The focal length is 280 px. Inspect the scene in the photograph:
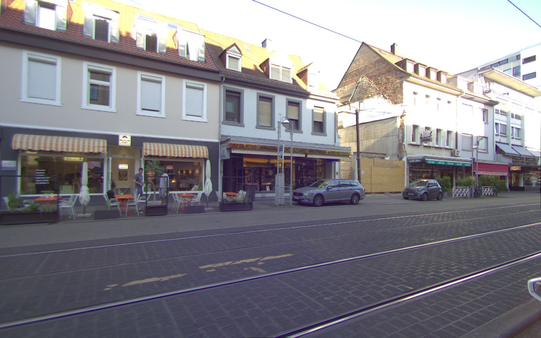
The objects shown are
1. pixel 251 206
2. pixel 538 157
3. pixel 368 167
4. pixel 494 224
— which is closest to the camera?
pixel 494 224

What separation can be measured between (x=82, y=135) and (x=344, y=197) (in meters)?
13.8

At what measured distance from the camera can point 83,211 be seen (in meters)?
10.4

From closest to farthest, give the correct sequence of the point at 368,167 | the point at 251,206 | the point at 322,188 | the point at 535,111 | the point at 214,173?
the point at 251,206
the point at 322,188
the point at 214,173
the point at 368,167
the point at 535,111

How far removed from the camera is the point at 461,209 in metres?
12.2

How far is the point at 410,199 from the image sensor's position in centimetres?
1929

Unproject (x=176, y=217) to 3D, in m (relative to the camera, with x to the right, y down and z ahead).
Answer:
(-3.47, 1.59, 9.98)

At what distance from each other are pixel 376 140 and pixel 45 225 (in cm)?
2636

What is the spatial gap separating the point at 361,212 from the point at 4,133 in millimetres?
15402

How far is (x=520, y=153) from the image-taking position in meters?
36.8

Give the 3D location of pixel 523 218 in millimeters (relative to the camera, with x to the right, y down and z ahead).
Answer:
(8859, 1601, 9781)

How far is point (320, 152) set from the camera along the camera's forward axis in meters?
18.6

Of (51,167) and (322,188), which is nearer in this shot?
(322,188)

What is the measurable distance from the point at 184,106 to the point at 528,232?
15.3 metres

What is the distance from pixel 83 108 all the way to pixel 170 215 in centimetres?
747

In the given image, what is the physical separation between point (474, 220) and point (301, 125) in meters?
12.5

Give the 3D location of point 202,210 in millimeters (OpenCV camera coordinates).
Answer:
(-3005, 1607, 11822)

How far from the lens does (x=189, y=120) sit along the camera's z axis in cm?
1578

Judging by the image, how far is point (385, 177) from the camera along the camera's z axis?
24318 millimetres

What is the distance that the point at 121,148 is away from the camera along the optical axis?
15.9 metres

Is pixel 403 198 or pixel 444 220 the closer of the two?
pixel 444 220

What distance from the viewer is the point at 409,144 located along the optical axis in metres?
26.1

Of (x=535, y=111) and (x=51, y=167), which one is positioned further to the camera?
(x=535, y=111)
